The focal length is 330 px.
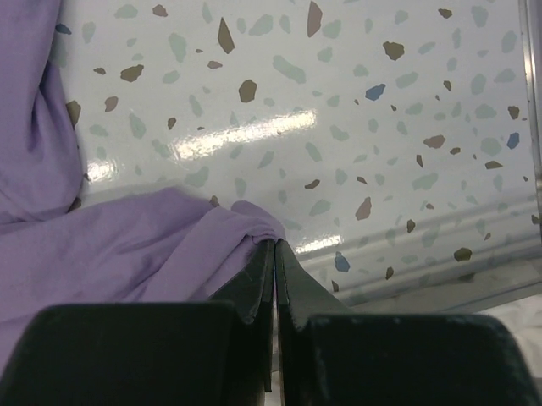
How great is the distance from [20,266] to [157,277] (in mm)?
108

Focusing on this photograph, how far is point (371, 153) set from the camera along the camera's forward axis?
0.296 metres

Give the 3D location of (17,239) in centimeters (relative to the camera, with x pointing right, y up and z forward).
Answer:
(-20.3, -2.5, 25.7)

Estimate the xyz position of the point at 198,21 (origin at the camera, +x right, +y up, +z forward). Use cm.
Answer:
(-6.3, 14.8, 26.1)

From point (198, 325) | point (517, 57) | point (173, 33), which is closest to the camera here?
point (198, 325)

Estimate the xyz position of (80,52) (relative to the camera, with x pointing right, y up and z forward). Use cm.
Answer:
(-15.1, 12.0, 25.3)

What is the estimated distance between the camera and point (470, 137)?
0.306m

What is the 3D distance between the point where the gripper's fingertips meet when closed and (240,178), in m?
0.145

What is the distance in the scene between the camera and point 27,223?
0.857ft

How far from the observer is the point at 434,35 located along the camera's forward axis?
28.8 centimetres

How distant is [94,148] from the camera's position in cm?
26.5

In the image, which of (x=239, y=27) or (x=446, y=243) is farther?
(x=446, y=243)

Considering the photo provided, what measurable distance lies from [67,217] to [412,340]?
0.287 m

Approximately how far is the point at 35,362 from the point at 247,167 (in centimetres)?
25.8

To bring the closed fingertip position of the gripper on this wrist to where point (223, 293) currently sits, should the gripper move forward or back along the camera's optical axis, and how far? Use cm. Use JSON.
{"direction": "back", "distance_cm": 6.2}

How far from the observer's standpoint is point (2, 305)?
267mm

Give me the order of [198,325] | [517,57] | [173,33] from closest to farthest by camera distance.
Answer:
[198,325], [173,33], [517,57]

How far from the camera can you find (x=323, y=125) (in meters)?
0.287

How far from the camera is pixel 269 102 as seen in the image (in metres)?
0.278

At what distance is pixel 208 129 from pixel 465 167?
0.779ft

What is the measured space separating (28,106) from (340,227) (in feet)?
0.867

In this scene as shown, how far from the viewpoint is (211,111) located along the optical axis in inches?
10.73

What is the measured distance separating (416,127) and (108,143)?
263mm

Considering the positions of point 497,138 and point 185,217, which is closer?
point 185,217

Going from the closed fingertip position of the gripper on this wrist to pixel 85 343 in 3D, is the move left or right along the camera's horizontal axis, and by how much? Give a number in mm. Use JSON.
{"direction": "left", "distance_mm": 17}

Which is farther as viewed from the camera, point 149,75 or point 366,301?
point 366,301

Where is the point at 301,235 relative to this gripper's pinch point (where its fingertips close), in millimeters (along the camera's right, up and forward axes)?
(22, -7, 150)
